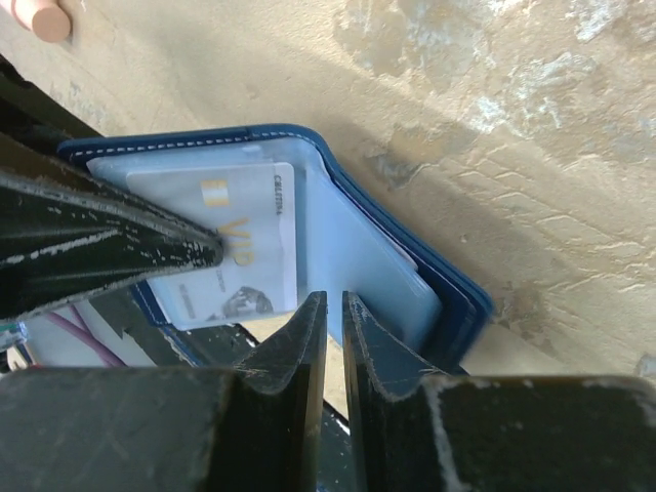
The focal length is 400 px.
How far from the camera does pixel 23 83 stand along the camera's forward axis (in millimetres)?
122

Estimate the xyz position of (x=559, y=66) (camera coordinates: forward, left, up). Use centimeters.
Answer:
(11.9, -6.6, 5.5)

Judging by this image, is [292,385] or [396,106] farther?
[396,106]

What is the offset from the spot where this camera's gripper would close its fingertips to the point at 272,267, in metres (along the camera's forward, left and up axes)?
(0.014, 0.024, 0.012)

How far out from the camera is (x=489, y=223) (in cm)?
14.5

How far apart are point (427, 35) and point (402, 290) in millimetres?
89

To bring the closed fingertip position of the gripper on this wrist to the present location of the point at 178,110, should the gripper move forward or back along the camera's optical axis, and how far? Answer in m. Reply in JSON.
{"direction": "forward", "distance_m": 0.089}

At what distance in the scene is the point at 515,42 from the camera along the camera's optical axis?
0.12 metres

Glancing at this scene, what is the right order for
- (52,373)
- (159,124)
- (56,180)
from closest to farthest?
(52,373) < (56,180) < (159,124)

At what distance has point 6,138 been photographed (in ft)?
0.35

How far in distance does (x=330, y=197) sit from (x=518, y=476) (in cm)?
11.2

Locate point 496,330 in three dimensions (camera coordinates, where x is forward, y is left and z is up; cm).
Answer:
(15.5, -6.2, -3.0)

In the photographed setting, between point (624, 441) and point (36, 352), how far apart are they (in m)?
0.78

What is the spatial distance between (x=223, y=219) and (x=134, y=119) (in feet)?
0.58

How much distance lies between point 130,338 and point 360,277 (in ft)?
1.02

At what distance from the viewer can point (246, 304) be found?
0.584ft

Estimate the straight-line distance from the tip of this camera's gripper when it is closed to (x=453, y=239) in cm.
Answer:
5.2

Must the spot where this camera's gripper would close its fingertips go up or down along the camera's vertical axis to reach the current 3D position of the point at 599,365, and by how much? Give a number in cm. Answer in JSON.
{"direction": "down", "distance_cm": 2.1}

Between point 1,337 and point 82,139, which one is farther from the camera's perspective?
point 1,337

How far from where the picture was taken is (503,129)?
133 mm

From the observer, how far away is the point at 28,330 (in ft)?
2.01

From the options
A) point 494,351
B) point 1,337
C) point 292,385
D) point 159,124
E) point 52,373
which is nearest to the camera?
point 52,373

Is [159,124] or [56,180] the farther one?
[159,124]

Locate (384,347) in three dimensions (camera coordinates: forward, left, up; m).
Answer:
(0.091, -0.011, -0.022)

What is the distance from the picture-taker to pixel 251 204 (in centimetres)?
14.1

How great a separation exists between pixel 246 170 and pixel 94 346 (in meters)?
0.40

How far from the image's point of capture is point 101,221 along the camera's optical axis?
0.13 metres
